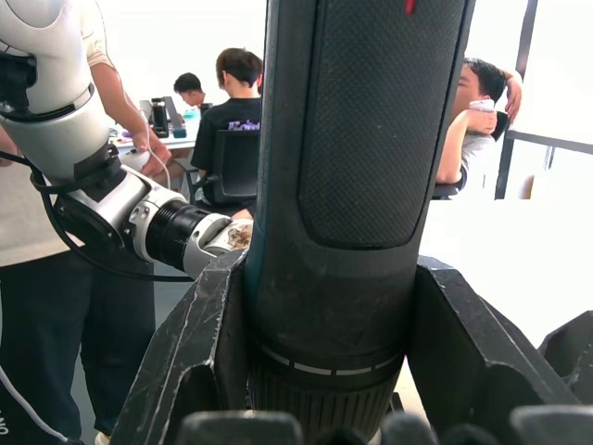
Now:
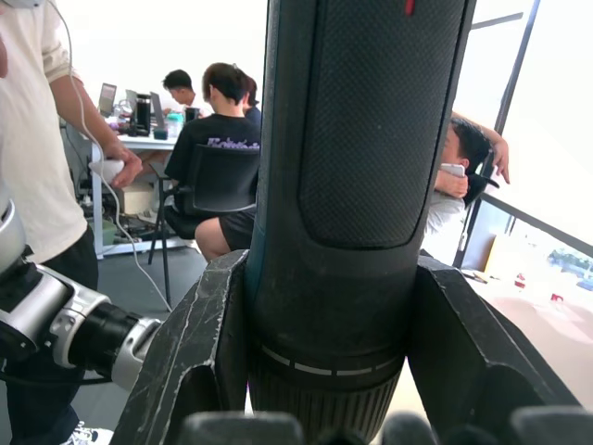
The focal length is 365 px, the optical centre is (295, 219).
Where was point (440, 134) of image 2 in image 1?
on the gripper
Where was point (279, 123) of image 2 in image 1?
on the gripper
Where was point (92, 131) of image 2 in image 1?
[123, 117]
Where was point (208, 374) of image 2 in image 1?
on the gripper
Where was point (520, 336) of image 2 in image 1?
on the gripper
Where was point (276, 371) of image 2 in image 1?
on the gripper
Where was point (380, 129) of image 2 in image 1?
on the gripper
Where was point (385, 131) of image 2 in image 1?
on the gripper
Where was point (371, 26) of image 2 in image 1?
on the gripper
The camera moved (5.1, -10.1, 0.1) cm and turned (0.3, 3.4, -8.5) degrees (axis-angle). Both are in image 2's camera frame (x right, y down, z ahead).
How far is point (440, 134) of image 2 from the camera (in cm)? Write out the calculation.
In image 1: it moves with the camera, so can't triangulate
Depth by eye ≈ 6.5 cm
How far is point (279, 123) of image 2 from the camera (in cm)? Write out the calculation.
In image 1: it moves with the camera, so can't triangulate
Depth by eye ≈ 6.3 cm
